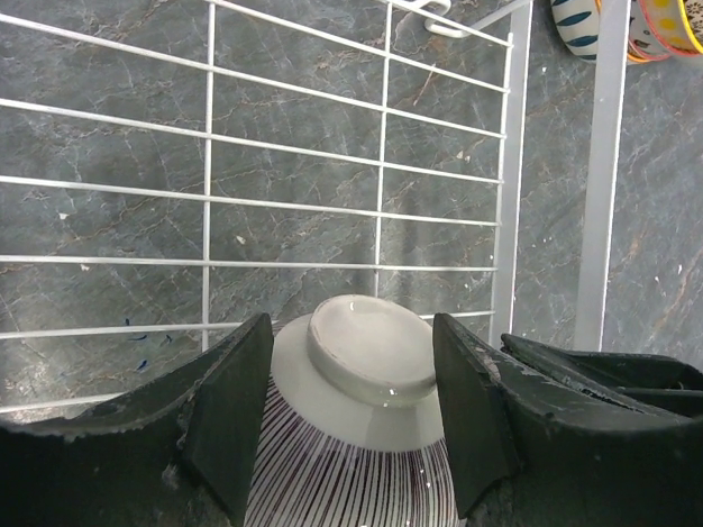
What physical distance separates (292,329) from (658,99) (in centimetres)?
44.8

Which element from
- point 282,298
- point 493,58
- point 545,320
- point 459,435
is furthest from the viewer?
point 545,320

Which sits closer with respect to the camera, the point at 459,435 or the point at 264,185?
the point at 459,435

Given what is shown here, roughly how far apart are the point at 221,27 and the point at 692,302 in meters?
0.55

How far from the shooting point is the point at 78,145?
0.636ft

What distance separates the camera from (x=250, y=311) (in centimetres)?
23.9

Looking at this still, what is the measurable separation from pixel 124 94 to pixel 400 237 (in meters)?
0.17

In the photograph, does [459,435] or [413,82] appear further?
[413,82]

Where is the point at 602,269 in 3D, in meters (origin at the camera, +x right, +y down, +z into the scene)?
(0.122, 0.003, 0.210)

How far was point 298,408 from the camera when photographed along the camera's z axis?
138mm

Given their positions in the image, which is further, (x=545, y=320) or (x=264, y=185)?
(x=545, y=320)

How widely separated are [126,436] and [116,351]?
0.18 m

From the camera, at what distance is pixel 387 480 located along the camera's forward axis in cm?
12.7

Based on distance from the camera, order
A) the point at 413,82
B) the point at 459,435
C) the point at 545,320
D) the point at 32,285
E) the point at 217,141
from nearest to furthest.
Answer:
the point at 459,435, the point at 32,285, the point at 217,141, the point at 413,82, the point at 545,320

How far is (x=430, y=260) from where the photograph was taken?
296 mm

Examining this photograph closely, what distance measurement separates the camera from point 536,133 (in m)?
0.34

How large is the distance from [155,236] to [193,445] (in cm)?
15.8

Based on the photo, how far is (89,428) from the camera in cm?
5.6

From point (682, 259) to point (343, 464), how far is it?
0.50 meters

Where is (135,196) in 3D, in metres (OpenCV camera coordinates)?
(-0.102, -0.032, 0.207)

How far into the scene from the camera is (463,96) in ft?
0.98

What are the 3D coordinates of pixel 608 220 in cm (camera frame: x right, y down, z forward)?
(12.2, -2.0, 20.6)

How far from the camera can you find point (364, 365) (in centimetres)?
14.1
